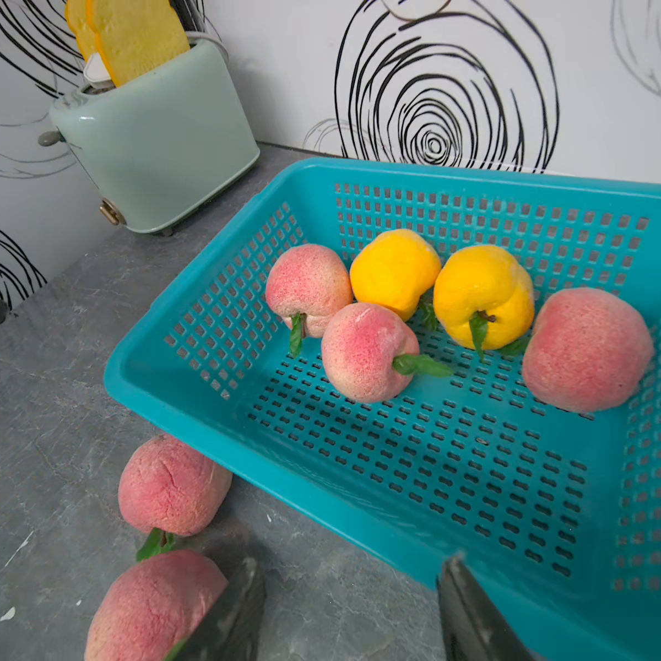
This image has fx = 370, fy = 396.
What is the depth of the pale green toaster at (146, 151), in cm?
49.1
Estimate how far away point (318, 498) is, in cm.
16.9
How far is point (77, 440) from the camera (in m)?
0.35
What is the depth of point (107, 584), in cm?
26.8
